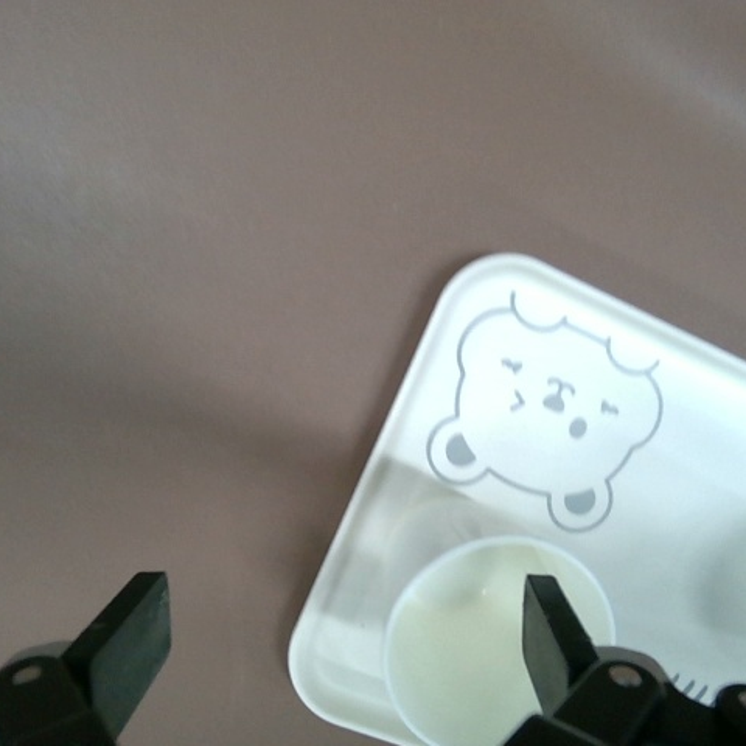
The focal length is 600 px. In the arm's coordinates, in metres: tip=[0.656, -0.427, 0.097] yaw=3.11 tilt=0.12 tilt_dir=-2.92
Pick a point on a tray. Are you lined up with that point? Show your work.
Tray: pixel (692, 474)
Going straight down, the gripper lands at: (333, 506)
Gap right in the picture ≈ 0.170 m
Gap up in the picture ≈ 0.008 m
Picture right, in the arm's axes = (cos(yaw), sin(yaw)) = (cos(3.11), sin(3.11)) = (-1.000, 0.032)
Picture up, in the arm's axes = (-sin(yaw), cos(yaw)) = (-0.032, -1.000)
Move = gap right · picture right + gap up · picture up = 0.170 · (-1.000, 0.032) + 0.008 · (-0.032, -1.000) = (-0.170, -0.003) m
Target = tip + move = (0.656, -0.427) + (-0.170, -0.003) = (0.486, -0.430) m
Length of the move = √((-0.170)² + (-0.003)²) = 0.170 m
Lined up (within 0.02 m)? 0.170 ≥ 0.02, so no
